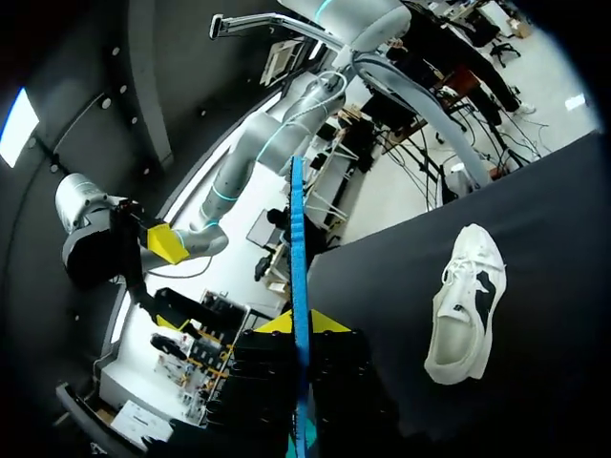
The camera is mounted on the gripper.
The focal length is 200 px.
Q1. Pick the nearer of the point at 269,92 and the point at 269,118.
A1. the point at 269,118

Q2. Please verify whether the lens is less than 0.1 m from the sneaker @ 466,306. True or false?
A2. false

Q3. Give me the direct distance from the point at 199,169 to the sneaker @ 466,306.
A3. 3.49 m

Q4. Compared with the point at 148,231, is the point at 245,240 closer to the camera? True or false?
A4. false

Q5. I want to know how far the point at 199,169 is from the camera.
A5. 2.86 m

